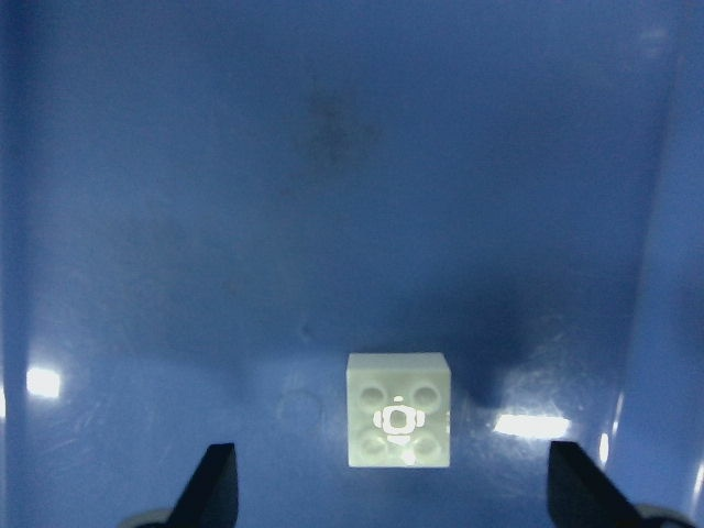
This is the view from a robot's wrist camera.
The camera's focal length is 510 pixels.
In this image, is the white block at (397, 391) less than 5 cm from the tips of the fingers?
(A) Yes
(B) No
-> A
